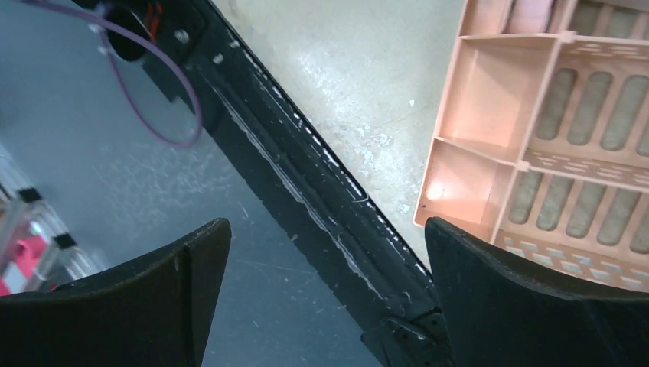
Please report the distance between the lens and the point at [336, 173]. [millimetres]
Looks like 369 millimetres.
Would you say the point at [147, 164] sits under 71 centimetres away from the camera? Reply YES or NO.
YES
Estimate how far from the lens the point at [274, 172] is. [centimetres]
Close to 39.5 centimetres.
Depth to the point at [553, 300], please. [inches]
Roughly 2.5 inches from the viewpoint.
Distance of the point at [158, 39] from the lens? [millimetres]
406 millimetres or so.
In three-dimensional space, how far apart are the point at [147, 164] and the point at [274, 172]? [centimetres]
roughly 21.4 centimetres
